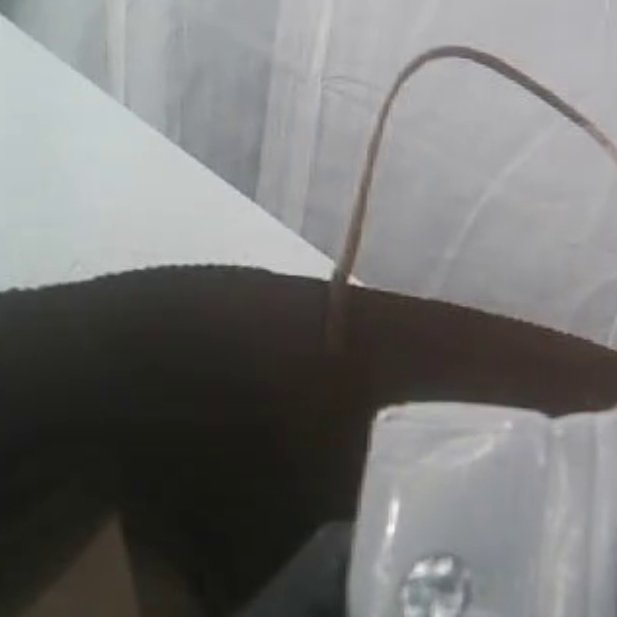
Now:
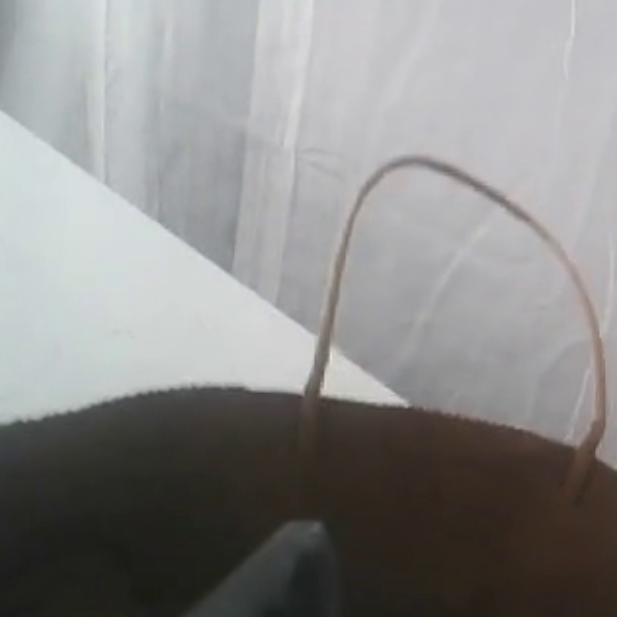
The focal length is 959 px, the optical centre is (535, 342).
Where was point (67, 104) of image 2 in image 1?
[87, 24]
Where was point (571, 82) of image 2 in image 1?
[615, 7]
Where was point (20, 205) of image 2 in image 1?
[40, 124]
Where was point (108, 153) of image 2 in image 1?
[128, 77]
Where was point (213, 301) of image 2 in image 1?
[237, 229]
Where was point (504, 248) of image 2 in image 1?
[538, 183]
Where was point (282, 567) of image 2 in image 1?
on the gripper
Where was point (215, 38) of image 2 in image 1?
out of view
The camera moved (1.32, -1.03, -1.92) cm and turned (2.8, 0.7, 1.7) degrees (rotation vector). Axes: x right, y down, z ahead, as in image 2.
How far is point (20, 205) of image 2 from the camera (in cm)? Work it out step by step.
In image 1: (40, 124)
Lens distortion: too large to triangulate
Depth by eye ≈ 75.0 cm
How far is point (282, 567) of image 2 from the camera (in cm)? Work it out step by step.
In image 1: it moves with the camera, so can't triangulate
Depth by eye ≈ 10.1 cm
